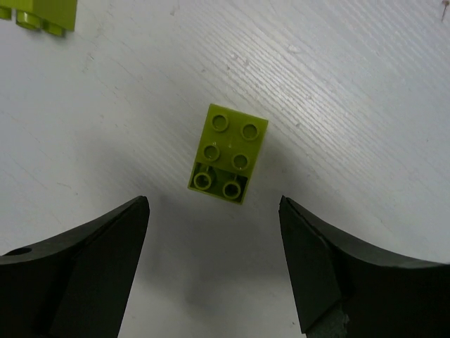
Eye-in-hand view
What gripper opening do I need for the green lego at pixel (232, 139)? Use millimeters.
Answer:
30 mm.
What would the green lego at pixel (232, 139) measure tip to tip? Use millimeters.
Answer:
46 mm.
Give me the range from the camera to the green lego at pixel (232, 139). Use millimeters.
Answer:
142 mm.
